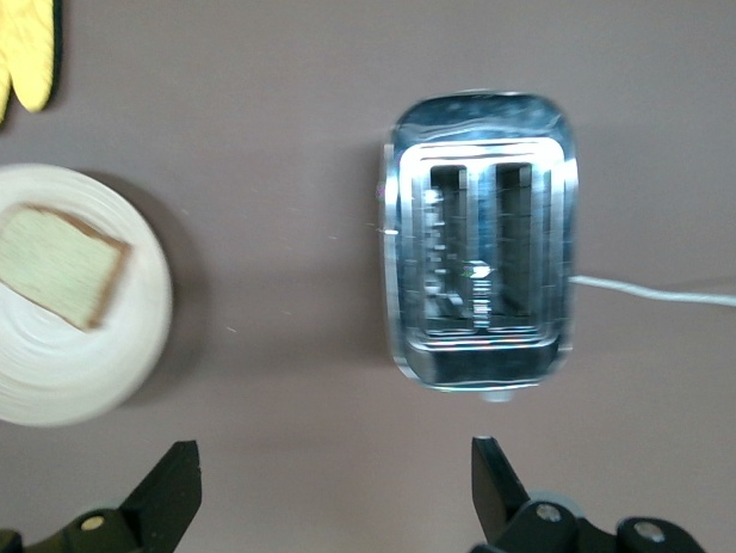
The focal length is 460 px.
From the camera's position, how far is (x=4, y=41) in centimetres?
52.5

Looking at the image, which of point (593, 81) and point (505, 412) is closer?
point (593, 81)

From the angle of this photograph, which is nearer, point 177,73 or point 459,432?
point 177,73

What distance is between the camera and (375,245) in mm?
561

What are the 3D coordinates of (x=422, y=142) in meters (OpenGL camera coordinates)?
(0.043, 0.106, -0.365)

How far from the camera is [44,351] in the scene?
57.4 cm

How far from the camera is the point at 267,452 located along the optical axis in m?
0.604

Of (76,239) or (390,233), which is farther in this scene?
(76,239)

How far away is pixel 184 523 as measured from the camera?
0.135m

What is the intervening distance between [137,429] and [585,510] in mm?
602

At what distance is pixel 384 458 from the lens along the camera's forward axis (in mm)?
601

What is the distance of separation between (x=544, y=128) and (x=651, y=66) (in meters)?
0.276

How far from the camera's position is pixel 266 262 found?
56.7cm

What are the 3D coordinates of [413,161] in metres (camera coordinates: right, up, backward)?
(0.036, 0.091, -0.369)

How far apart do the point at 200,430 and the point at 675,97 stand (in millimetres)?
708

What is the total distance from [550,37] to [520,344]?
0.363 meters

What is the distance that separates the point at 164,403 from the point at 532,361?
0.466 meters

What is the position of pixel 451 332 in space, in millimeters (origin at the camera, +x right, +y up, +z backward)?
(71, -48, -392)

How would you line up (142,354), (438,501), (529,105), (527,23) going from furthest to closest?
(438,501) > (142,354) > (527,23) > (529,105)

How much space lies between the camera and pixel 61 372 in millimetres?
575

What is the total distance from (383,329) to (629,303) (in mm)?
303

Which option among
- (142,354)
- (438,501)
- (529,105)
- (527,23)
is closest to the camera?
(529,105)

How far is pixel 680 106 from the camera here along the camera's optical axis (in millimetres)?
529
